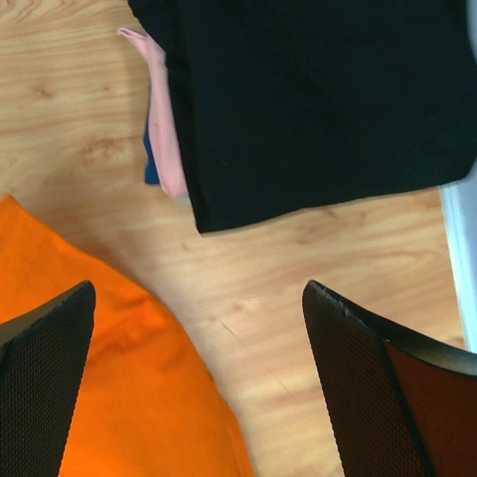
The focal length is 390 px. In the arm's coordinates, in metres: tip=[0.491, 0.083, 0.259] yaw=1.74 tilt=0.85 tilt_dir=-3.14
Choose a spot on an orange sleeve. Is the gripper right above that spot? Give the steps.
Orange sleeve: at (127, 388)
Where the gripper would land: (157, 251)
Error right in the image ≈ -0.031 m
Error up in the image ≈ -0.133 m
Image right, in the arm's axes = (cos(yaw), sin(yaw)) = (cos(1.74), sin(1.74)) = (-0.168, 0.986)
Image up, in the arm's axes = (-sin(yaw), cos(yaw)) = (-0.986, -0.168)
Move = error right × image right + error up × image up = -0.031 × (-0.168, 0.986) + (-0.133) × (-0.986, -0.168) = (0.136, -0.008) m
New position = tip + move = (0.491, 0.083) + (0.136, -0.008) = (0.627, 0.075) m
Distance to move = √(0.136² + (-0.008)²) = 0.136 m
Lined up (within 0.02 m)? 0.136 ≥ 0.02, so no
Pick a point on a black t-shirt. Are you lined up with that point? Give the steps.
Black t-shirt: at (326, 100)
Where the gripper would land: (157, 251)
Error right in the image ≈ 0.112 m
Error up in the image ≈ 0.115 m
Image right, in the arm's axes = (cos(yaw), sin(yaw)) = (cos(1.74), sin(1.74)) = (-0.168, 0.986)
Image up, in the arm's axes = (-sin(yaw), cos(yaw)) = (-0.986, -0.168)
Move = error right × image right + error up × image up = 0.112 × (-0.168, 0.986) + 0.115 × (-0.986, -0.168) = (-0.132, 0.091) m
New position = tip + move = (0.491, 0.083) + (-0.132, 0.091) = (0.359, 0.174) m
Distance to move = √((-0.132)² + 0.091²) = 0.160 m
Lined up (within 0.02 m)? 0.160 ≥ 0.02, so no
